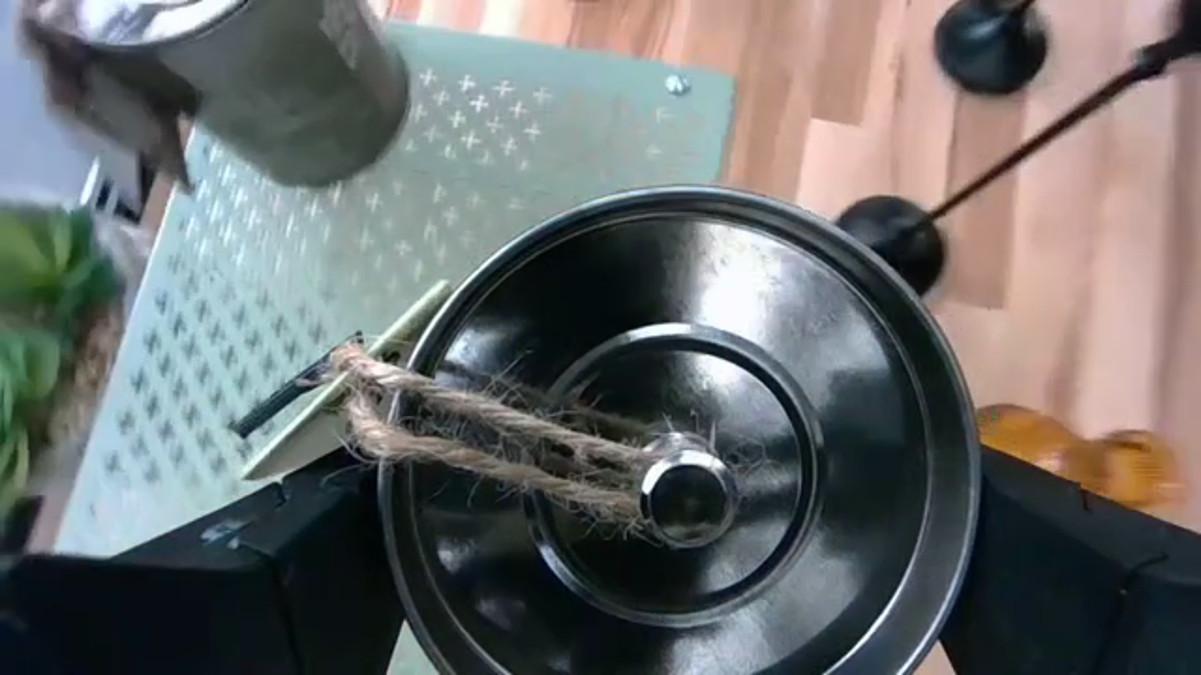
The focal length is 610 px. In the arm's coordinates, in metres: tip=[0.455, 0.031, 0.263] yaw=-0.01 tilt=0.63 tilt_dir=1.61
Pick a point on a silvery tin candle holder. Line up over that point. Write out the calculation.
Silvery tin candle holder: at (676, 450)
Where the gripper would land: (660, 448)
Error right in the picture ≈ 0.001 m
Error up in the picture ≈ -0.003 m
Picture right, in the arm's axes = (cos(yaw), sin(yaw)) = (cos(-0.01), sin(-0.01)) = (1.000, -0.010)
Picture up, in the arm's axes = (-sin(yaw), cos(yaw)) = (0.010, 1.000)
Move = error right * picture right + error up * picture up = 0.001 * (1.000, -0.010) + (-0.003) * (0.010, 1.000) = (0.001, -0.003) m
New position = tip + move = (0.455, 0.031) + (0.001, -0.003) = (0.456, 0.028) m
Length of the move = sqrt(0.001^2 + (-0.003)^2) = 0.003 m
Already lined up (within 0.02 m)? 0.003 < 0.02, so yes
